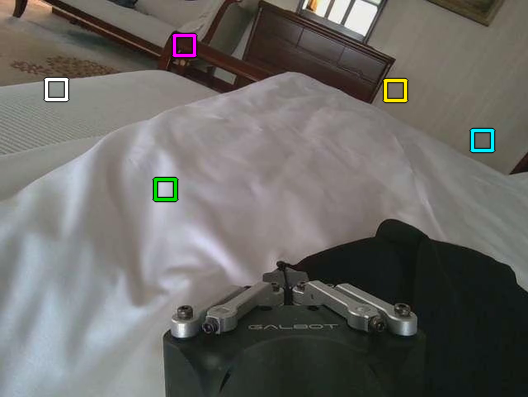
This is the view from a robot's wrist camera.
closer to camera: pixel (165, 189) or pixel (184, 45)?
Pixel (165, 189).
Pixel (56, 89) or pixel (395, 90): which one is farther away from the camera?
Pixel (395, 90).
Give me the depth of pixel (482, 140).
3.0 m.
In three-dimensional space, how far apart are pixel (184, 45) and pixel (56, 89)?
0.7 m.
